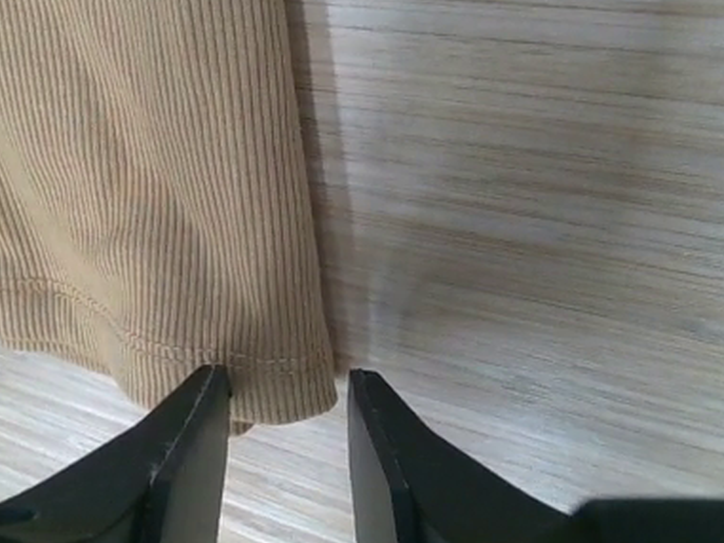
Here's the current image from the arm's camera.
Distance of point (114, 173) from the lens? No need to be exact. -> 15 centimeters
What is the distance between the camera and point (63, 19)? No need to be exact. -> 14 centimeters
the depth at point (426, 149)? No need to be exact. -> 13 centimeters
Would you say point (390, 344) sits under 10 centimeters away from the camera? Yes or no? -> no
